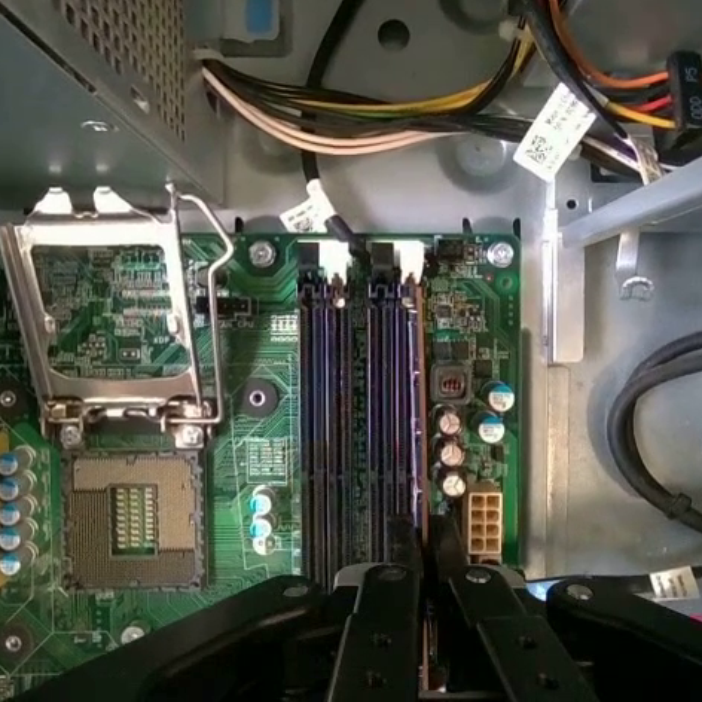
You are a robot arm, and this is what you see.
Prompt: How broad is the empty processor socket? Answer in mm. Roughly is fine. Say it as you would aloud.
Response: Forty-one millimetres

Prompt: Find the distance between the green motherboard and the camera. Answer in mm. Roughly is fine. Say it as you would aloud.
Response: One hundred eighty millimetres

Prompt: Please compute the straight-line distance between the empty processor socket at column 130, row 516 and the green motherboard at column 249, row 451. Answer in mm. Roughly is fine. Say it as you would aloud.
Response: Forty-one millimetres

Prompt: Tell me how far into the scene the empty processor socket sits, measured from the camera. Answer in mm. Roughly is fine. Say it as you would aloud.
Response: One hundred seventy-eight millimetres

